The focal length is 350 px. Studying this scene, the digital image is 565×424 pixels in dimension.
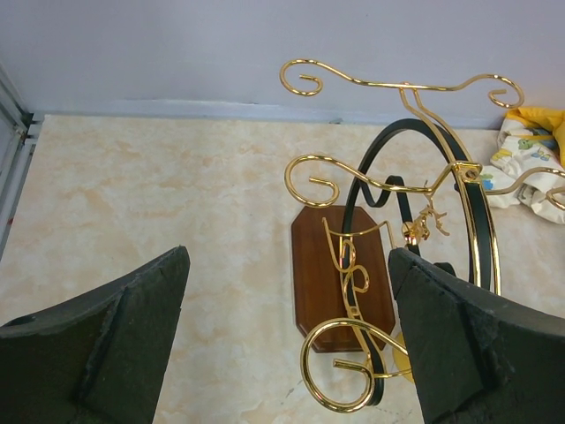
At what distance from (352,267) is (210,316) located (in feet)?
0.645

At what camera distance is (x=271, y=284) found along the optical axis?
1.577 ft

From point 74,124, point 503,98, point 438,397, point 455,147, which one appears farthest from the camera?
point 503,98

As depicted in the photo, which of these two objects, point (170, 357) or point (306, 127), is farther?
point (306, 127)

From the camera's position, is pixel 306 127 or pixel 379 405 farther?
pixel 306 127

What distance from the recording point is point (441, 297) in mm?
98

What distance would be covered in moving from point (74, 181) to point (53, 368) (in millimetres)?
528

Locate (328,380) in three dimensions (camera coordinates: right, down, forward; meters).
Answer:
(0.053, 0.212, 0.433)

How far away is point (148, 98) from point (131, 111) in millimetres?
37

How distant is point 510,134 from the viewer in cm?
65.5

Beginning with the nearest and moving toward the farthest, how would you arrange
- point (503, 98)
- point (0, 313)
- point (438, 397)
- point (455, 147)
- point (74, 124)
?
1. point (438, 397)
2. point (455, 147)
3. point (0, 313)
4. point (74, 124)
5. point (503, 98)

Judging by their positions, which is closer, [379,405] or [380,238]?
[379,405]

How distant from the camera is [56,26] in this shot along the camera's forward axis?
47.1cm

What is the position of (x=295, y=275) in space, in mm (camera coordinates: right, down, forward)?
(12, 88, 484)

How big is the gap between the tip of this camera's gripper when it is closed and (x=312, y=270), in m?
0.341

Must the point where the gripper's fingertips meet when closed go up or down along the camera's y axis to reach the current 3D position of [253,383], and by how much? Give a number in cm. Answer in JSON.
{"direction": "down", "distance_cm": 19.0}

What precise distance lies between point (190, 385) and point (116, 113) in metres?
0.452

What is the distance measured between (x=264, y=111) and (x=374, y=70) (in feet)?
0.669

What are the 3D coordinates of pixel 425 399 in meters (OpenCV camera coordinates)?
(0.045, 0.061, 0.112)

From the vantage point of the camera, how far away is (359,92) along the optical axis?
62.1cm

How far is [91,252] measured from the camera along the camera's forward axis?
0.466 metres

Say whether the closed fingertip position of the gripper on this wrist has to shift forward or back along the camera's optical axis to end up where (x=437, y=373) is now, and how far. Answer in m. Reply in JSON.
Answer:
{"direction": "back", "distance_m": 0.047}

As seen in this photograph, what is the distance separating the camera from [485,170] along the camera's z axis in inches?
24.05

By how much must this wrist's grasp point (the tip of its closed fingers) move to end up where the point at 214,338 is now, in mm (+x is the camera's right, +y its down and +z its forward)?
(-93, 141, 288)

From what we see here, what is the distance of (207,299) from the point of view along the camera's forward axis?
45.8 centimetres

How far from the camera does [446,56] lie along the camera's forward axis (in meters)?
0.566

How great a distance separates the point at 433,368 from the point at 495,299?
30 millimetres
